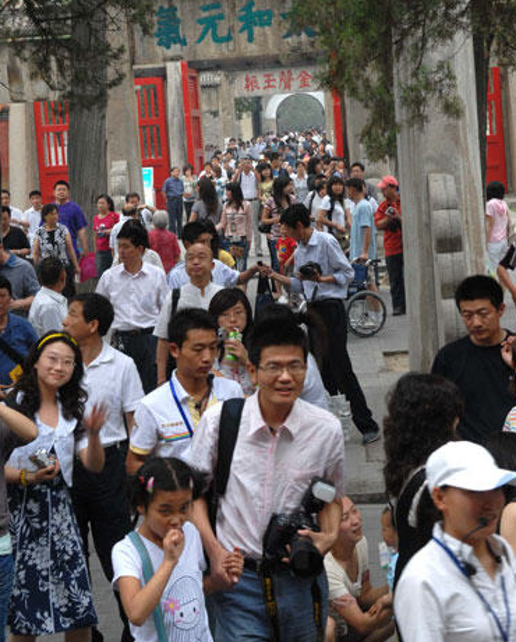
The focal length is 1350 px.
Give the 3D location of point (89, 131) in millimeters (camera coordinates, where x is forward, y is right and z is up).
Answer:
(17144, -2149, 2417)

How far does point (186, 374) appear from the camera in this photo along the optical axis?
5.19m

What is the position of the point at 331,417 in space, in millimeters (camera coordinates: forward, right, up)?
(4300, 233, -309)

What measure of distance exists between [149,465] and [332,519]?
0.60 m

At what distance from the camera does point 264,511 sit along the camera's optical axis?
4172 mm

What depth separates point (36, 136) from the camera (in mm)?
29959

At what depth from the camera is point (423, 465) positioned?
161 inches

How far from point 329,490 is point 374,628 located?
151 cm

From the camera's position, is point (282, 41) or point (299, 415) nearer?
point (299, 415)

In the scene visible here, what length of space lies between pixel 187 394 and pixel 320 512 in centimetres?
110

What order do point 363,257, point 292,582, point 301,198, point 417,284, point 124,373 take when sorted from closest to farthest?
point 292,582, point 124,373, point 417,284, point 363,257, point 301,198

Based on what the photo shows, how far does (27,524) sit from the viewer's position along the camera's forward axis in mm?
5363

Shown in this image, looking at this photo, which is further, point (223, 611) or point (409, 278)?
point (409, 278)

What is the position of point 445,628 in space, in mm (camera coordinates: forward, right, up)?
(3174, 439, -720)

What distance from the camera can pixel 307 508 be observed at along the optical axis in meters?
4.22

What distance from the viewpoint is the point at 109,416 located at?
20.0 feet

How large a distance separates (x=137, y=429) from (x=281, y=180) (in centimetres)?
1096

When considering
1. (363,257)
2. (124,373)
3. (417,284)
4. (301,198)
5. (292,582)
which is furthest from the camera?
(301,198)

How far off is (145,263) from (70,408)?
4.30m

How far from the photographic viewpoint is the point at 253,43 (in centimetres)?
2468

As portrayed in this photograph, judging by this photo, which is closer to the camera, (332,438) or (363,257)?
(332,438)

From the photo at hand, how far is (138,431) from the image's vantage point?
5161 mm

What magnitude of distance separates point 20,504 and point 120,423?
0.85 metres
